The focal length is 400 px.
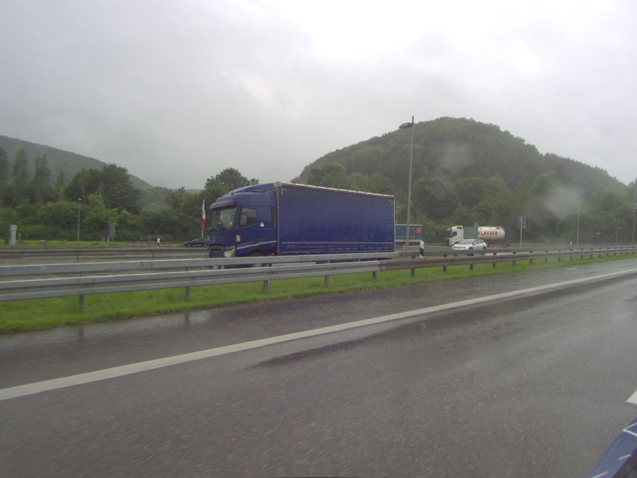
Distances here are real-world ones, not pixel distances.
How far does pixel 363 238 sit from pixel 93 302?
1428 centimetres

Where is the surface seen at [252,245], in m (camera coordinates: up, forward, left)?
(-0.25, 16.65, 2.78)

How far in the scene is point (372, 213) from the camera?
21487mm

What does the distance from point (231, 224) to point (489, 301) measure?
10606 mm

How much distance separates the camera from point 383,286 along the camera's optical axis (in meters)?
11.4

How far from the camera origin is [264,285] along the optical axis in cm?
980

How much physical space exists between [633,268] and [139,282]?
71.7 ft

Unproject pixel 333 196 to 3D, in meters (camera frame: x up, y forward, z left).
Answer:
(2.06, 19.67, -0.73)

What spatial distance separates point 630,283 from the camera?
12865 mm

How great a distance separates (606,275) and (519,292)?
7752mm

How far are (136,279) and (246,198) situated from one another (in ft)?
30.9

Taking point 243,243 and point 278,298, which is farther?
point 243,243

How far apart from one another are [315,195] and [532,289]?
1046cm

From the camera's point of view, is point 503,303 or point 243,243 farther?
point 243,243

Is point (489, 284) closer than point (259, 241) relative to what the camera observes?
Yes

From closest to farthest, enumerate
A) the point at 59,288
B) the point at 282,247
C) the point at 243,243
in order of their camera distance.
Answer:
1. the point at 59,288
2. the point at 243,243
3. the point at 282,247

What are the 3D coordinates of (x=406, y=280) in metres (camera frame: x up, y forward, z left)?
(-1.24, 12.31, -2.72)

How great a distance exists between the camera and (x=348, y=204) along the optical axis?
2029 cm

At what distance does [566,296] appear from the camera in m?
9.83

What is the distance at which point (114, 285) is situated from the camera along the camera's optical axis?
24.0 feet

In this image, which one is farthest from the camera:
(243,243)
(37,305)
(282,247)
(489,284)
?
(282,247)

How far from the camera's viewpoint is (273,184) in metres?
17.5

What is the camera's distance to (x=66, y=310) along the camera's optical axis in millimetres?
7021
